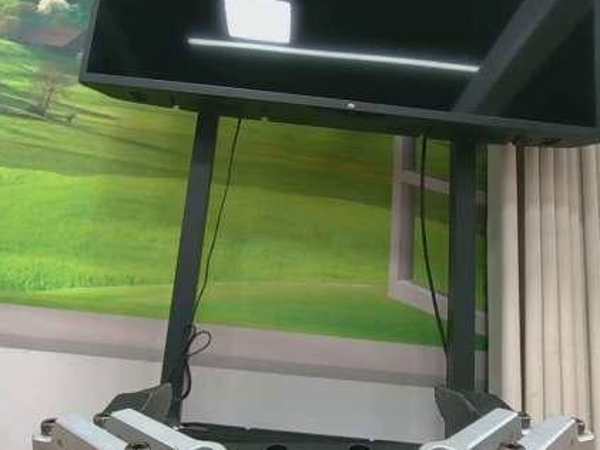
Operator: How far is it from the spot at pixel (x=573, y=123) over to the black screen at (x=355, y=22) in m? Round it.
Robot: Approximately 0.43 m.
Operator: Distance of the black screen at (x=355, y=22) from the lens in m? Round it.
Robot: Approximately 1.06 m.
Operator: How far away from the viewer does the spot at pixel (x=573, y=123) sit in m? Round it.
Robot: Approximately 1.04 m.
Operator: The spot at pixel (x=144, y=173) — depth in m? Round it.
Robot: Approximately 1.18 m.
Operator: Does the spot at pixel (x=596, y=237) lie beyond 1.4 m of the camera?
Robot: No.
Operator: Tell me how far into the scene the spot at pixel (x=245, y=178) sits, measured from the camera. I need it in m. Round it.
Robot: Approximately 1.21 m.
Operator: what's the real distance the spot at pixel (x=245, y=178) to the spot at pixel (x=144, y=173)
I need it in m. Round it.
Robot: Approximately 0.21 m.
